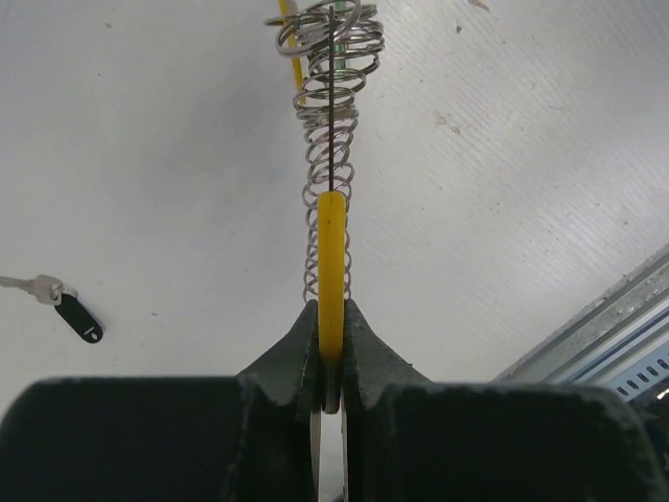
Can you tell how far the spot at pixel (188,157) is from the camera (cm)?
Looks like 28.0 centimeters.
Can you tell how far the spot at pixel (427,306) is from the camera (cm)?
Looks like 33.6 centimeters.
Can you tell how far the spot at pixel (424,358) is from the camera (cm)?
Looks like 36.1 centimeters.
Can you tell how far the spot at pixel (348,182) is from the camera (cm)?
Looks like 28.5 centimeters.
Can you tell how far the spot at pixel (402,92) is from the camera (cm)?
Looks like 26.2 centimeters.
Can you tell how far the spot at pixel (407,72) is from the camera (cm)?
Looks like 25.6 centimeters.
